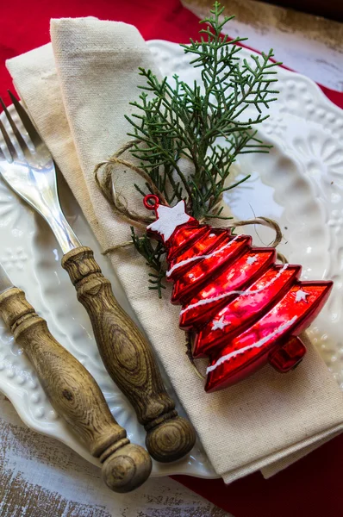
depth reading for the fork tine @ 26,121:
16.2 in.
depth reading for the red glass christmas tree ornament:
13.4 in.
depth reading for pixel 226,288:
13.4 in.
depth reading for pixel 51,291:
15.5 in.
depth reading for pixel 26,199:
15.5 in.
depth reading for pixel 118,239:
14.9 in.
